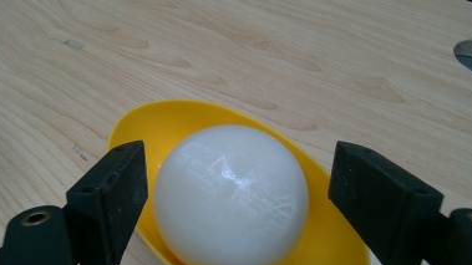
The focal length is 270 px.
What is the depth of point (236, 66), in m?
0.234
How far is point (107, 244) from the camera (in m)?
0.069
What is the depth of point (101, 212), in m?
0.066
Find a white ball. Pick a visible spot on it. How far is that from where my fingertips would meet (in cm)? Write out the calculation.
Where the fingertips would meet: at (237, 164), depth ≈ 11.2 cm
White ball: at (232, 190), depth ≈ 10.6 cm
Forward = object depth - fingertip depth = 10.6 - 11.2 = -0.6 cm
Right of the fingertips ≈ -0.3 cm
Down from the fingertips ≈ 1.0 cm
Straight-line distance = √(forward² + right² + down²) = √((-0.6)² + (-0.3)² + 1.0²) = 1.2 cm
